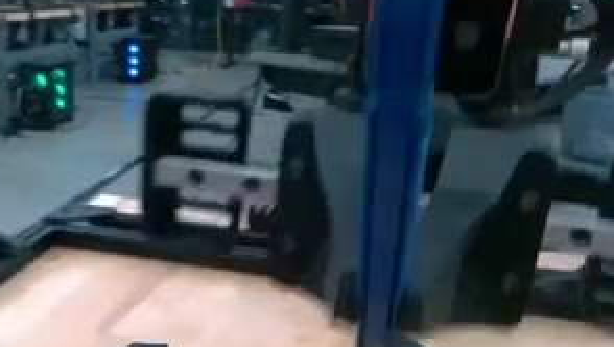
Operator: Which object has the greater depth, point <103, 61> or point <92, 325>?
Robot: point <103, 61>
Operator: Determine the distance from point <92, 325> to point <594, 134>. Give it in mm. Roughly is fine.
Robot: 710 millimeters
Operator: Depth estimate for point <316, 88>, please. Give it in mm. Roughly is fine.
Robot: 1181 millimeters
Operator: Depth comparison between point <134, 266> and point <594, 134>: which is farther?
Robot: point <594, 134>
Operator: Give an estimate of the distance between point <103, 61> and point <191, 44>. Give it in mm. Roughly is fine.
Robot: 827 millimeters
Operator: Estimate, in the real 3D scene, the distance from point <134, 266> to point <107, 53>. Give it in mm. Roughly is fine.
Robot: 5655 millimeters
